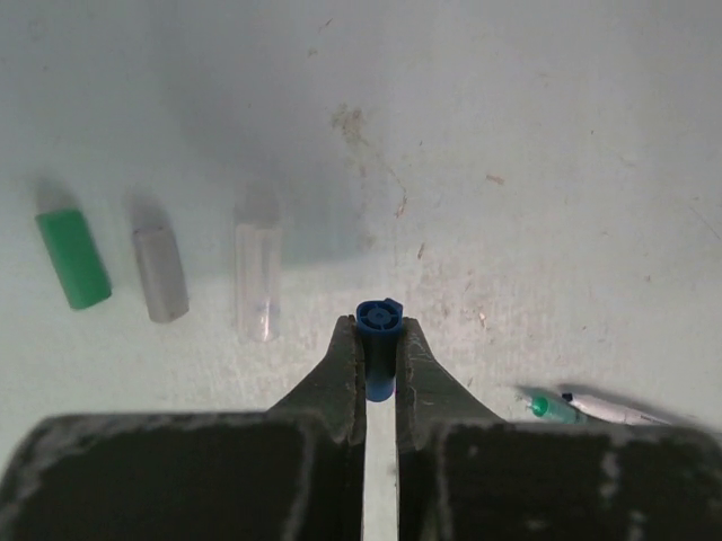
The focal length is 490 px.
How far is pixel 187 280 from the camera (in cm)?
16.9

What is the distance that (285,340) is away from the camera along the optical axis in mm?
183

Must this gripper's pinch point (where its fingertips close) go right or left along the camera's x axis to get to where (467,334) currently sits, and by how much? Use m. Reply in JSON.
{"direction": "right", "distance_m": 0.036}

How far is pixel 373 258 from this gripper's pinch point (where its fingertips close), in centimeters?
3.6

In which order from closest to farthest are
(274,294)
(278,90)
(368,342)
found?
(368,342), (278,90), (274,294)

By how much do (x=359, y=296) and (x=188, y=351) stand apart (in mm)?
64

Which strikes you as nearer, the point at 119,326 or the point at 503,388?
the point at 119,326

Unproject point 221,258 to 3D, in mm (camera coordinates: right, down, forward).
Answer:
(-47, -4, 169)

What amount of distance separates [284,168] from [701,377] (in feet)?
0.70

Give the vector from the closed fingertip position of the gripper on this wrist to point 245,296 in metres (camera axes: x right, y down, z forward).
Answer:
(-0.048, -0.009, 0.026)

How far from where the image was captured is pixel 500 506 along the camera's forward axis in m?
0.03

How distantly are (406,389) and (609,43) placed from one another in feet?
0.48

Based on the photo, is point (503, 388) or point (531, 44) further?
point (503, 388)

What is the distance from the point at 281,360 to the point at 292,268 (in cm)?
3.7

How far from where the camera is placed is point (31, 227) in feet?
0.52

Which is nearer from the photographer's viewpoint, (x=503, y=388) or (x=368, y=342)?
(x=368, y=342)

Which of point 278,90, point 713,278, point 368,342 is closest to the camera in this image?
point 368,342

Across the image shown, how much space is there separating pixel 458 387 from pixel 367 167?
3.73 inches

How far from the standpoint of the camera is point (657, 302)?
20.2 centimetres

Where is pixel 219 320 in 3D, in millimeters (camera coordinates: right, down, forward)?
(-50, 18, 177)

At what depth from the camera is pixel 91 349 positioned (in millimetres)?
174

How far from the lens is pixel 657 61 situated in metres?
0.17

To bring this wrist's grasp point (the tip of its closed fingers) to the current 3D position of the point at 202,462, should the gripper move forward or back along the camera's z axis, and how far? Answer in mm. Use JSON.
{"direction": "back", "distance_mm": 116}

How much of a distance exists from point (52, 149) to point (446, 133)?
0.12 metres

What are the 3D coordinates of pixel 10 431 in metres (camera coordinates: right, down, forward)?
(-0.125, 0.057, 0.180)

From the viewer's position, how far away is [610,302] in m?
0.20

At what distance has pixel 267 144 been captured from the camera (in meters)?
0.16
